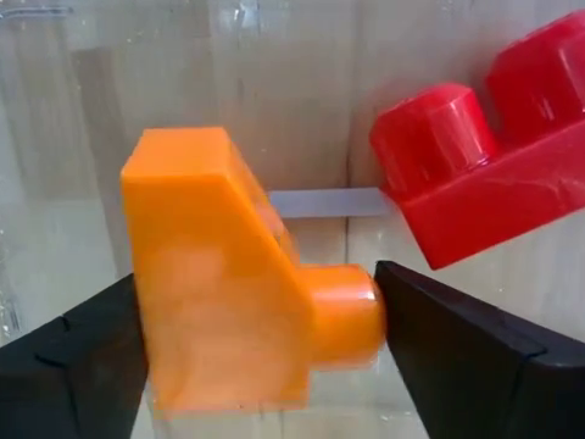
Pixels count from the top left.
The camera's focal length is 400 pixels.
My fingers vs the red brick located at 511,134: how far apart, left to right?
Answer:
Right 2.2 inches
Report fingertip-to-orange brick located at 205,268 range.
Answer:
1.5 inches
